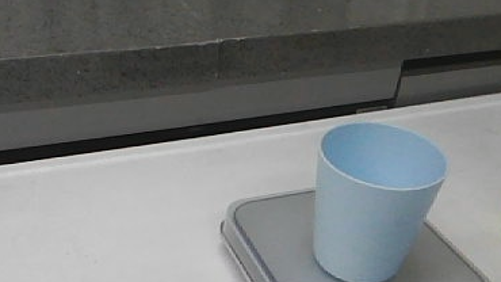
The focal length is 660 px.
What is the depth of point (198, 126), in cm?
64.1
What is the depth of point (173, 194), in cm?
55.4
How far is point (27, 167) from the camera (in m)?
0.573
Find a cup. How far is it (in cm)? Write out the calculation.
Location: (371, 244)
Edges: (316, 190), (424, 217)
Size in pixels = sqrt((424 - 316)^2 + (217 - 190)^2) = 111 px
Physical size: about 6.4 cm
Distance = focal length * physical size / size in pixels = 660 * 6.4 / 111 = 38.1 cm
